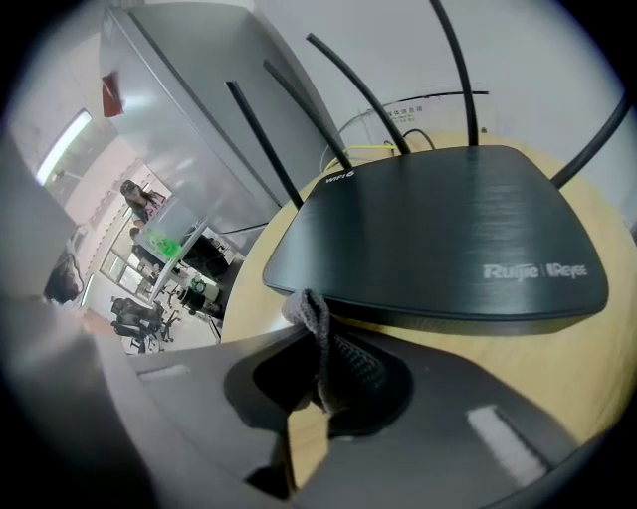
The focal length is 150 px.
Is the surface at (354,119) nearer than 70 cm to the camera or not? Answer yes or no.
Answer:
Yes.
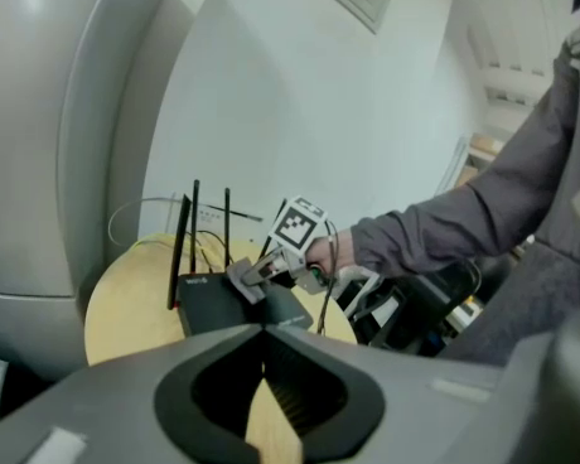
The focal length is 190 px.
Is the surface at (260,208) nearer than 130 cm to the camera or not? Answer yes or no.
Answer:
Yes.
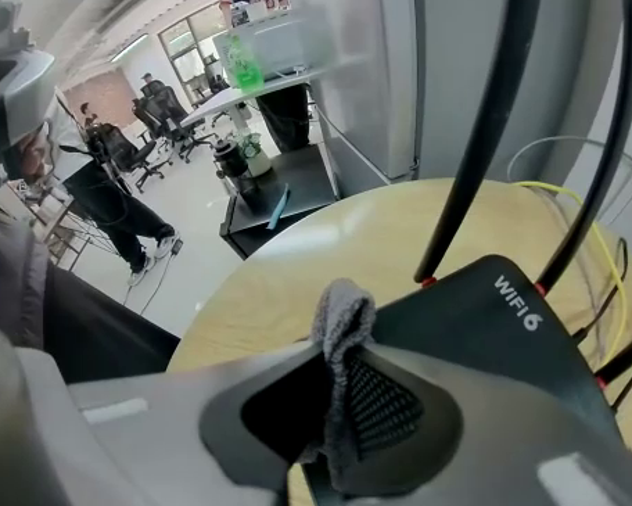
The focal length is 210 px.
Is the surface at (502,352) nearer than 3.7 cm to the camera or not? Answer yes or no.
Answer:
No.
